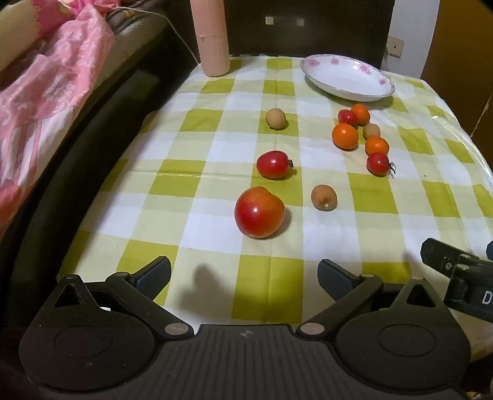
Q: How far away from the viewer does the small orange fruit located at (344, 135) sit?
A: Approx. 26.1cm
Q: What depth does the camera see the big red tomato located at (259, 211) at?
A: Approx. 18.7cm
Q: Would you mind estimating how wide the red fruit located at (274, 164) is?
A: Approx. 3.5cm
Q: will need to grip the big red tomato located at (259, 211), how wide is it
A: Approx. 4.3cm
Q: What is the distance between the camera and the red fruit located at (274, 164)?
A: Approx. 23.4cm
